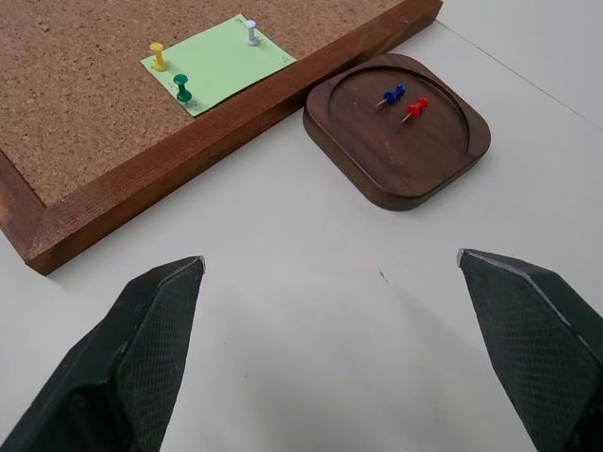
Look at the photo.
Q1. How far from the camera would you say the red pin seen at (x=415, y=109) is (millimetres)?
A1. about 212 mm

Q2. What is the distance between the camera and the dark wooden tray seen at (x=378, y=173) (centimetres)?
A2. about 19.2 cm

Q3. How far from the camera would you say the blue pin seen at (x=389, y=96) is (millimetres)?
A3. about 213 mm

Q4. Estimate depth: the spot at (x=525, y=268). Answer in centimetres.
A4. about 7.9 cm

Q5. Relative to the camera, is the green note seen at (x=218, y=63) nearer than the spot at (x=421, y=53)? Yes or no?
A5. yes

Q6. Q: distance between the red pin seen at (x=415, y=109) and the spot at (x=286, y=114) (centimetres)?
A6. about 7.3 cm

